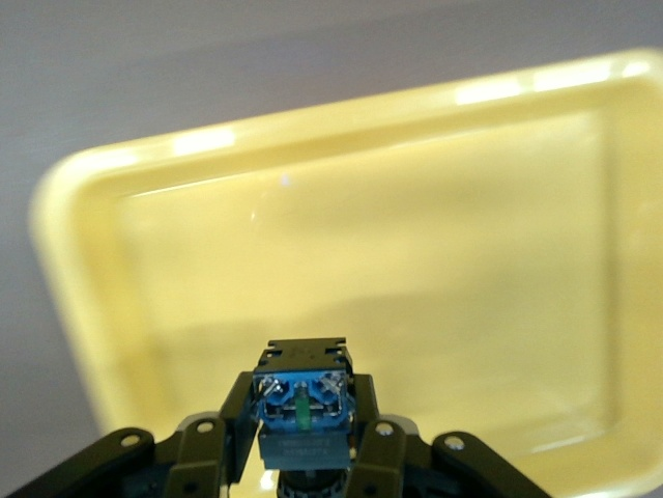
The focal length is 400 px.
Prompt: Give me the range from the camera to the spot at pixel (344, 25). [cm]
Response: 20.7 cm from the camera.

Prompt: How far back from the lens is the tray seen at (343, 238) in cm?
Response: About 22.9 cm from the camera.

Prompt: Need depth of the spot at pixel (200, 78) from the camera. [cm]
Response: The camera is 20.6 cm from the spot at pixel (200, 78).

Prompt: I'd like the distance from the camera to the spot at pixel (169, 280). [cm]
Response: About 22.5 cm.

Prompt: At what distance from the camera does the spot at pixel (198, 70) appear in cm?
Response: It's 20.5 cm away.

